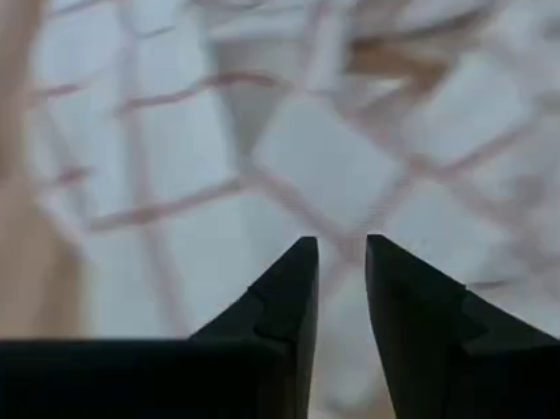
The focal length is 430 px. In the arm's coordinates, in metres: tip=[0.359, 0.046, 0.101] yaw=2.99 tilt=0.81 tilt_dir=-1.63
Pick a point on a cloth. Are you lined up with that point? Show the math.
Cloth: pixel (334, 91)
Where the gripper would land if lowered straight down: (351, 320)
Gap right in the picture ≈ -0.004 m
Gap up in the picture ≈ 0.126 m
Picture right, in the arm's axes = (cos(yaw), sin(yaw)) = (cos(2.99), sin(2.99)) = (-0.989, 0.151)
Picture up, in the arm's axes = (-sin(yaw), cos(yaw)) = (-0.151, -0.989)
Move = gap right · picture right + gap up · picture up = -0.004 · (-0.989, 0.151) + 0.126 · (-0.151, -0.989) = (-0.015, -0.125) m
New position = tip + move = (0.359, 0.046) + (-0.015, -0.125) = (0.344, -0.079) m
Length of the move = √((-0.015)² + (-0.125)²) = 0.126 m
Lined up (within 0.02 m)? 0.126 ≥ 0.02, so no
